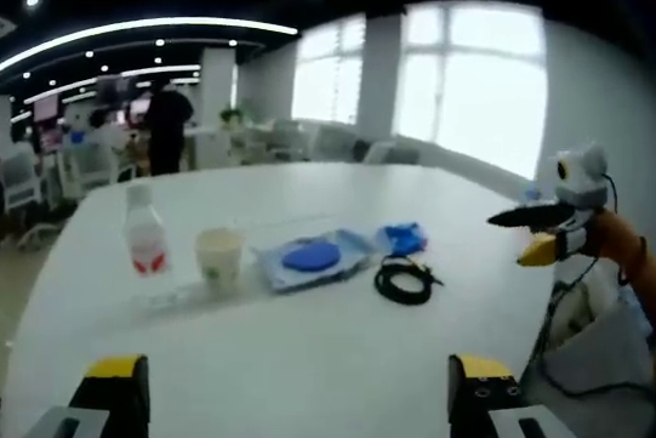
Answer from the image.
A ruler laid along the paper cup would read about 9 cm.
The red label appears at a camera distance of 28 cm.
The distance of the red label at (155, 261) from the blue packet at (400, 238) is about 48 cm.
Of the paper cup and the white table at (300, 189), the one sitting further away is the white table.
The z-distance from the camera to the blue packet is 54 cm.
